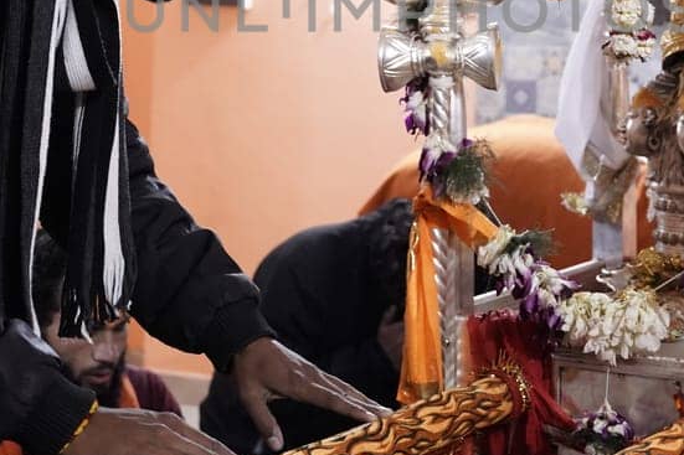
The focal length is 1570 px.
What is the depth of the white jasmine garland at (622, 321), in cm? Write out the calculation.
Edge pixels: (561, 327), (669, 326)
Physical size ≈ 21.0 cm
Apparent size = sqrt((669 - 561)^2 + (327 - 326)^2) = 108 px
Depth = focal length * physical size / apparent size = 1570 * 21.0 / 108 = 305.3 cm
